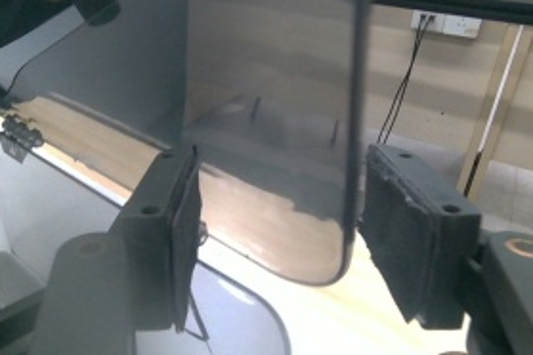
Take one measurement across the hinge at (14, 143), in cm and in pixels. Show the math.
Actual size ≈ 1.7 cm
Edges: (7, 154), (27, 126)
Size in the image = √((27 − 7)² + (154 − 126)²) = 34 px
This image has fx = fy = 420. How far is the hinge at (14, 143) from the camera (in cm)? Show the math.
Depth = focal length × actual size / size in the image = 420 × 1.7 / 34 = 21.0 cm
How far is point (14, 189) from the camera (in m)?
0.22
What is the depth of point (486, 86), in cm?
113.6
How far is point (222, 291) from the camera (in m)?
0.12
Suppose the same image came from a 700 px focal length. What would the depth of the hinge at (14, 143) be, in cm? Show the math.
Depth = focal length × actual size / size in the image = 700 × 1.7 / 34 = 35.0 cm
